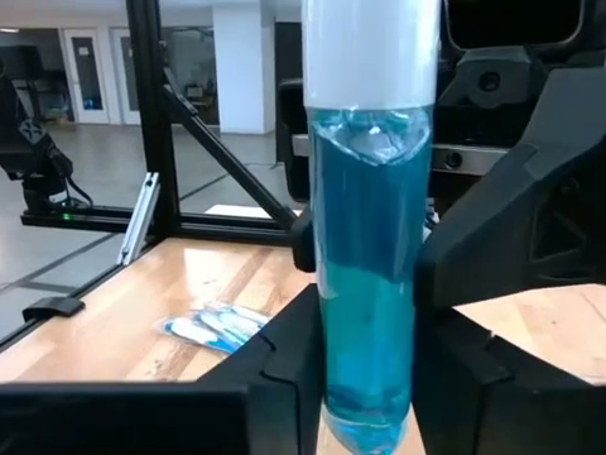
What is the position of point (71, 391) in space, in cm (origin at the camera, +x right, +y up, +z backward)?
(-2.0, -1.4, -3.6)

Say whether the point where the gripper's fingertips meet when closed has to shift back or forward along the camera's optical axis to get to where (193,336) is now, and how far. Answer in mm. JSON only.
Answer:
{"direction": "forward", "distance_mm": 305}

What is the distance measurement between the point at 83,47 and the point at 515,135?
581.8 centimetres

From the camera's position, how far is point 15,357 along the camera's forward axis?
0.387 meters

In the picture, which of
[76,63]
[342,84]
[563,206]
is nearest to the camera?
[342,84]

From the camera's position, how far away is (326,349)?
8.6 centimetres

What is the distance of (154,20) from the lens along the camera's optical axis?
57.0 centimetres

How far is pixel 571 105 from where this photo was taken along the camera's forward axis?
0.103 meters

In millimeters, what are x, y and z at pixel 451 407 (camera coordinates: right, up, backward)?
(25, -30, -68)

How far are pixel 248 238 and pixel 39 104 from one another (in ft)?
17.753

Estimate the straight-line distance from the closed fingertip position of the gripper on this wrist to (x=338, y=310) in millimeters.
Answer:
30

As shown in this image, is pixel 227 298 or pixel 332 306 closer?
pixel 332 306

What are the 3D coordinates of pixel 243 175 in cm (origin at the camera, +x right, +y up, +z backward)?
(-9.0, 7.9, -62.4)

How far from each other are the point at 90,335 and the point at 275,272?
231 millimetres

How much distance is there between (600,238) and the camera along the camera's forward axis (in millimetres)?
109

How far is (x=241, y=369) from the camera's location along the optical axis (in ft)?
0.205

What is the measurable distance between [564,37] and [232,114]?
546.7 cm

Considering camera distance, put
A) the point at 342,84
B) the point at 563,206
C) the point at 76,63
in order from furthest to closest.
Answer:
the point at 76,63, the point at 563,206, the point at 342,84

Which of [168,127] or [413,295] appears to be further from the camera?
[168,127]

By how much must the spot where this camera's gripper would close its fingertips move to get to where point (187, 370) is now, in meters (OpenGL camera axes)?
(-0.118, -0.110, -0.261)

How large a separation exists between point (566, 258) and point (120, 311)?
458mm

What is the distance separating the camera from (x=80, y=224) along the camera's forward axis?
718 mm

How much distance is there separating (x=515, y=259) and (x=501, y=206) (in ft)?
0.048

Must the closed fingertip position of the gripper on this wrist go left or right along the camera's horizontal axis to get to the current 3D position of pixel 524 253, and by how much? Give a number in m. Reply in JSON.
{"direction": "right", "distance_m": 0.037}

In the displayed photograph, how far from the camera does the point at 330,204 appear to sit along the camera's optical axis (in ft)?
0.253

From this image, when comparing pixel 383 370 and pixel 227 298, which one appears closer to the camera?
pixel 383 370

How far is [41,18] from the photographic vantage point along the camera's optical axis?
4.658 m
